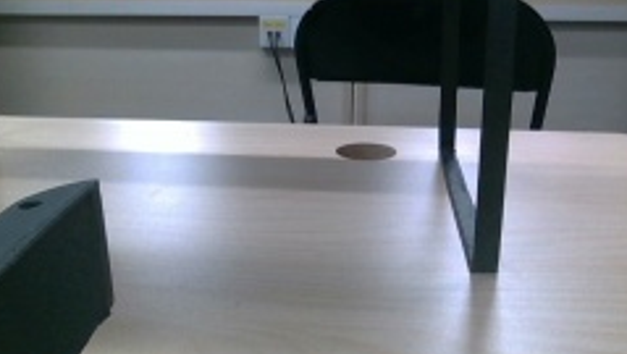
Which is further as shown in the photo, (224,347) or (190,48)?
(190,48)

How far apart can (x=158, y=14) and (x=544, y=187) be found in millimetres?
1373

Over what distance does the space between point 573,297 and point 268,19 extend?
1.400m

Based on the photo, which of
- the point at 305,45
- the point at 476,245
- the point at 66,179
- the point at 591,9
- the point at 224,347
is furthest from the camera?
the point at 591,9

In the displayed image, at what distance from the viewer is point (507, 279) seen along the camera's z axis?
30.0 cm

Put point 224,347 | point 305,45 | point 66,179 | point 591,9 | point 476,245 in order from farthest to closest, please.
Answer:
point 591,9 → point 305,45 → point 66,179 → point 476,245 → point 224,347

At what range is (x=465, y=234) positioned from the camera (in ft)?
1.105

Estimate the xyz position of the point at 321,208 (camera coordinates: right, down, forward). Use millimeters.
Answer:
(6, 21, 391)

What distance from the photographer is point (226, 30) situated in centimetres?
158.6

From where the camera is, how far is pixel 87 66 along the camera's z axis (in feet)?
5.439

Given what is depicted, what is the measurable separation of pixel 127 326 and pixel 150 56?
1476 millimetres

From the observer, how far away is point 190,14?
5.137 feet

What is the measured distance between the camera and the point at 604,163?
18.93 inches

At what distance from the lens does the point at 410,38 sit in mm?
956

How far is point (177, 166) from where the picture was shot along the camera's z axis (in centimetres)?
47.7

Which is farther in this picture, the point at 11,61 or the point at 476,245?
the point at 11,61

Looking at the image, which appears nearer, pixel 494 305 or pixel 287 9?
pixel 494 305

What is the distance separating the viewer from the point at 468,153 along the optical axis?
50.9 centimetres

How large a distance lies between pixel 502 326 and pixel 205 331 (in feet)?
0.440

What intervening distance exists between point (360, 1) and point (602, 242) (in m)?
0.698

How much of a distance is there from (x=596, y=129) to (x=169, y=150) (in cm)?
133.7

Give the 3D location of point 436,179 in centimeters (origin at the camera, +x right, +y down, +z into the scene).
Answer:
(9.7, 0.2, 44.6)

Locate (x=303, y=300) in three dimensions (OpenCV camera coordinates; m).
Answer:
(-0.005, 0.060, 0.282)
